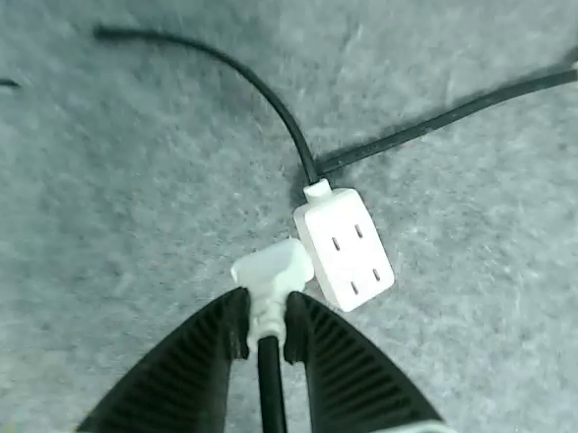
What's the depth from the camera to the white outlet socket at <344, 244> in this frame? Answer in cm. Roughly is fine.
19 centimetres
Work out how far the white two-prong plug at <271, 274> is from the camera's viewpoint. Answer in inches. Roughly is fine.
5 inches
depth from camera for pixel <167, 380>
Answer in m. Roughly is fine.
0.09 metres
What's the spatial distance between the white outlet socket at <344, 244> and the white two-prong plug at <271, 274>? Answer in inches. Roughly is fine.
2 inches
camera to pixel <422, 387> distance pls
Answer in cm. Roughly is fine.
22 centimetres
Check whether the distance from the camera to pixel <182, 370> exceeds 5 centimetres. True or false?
true
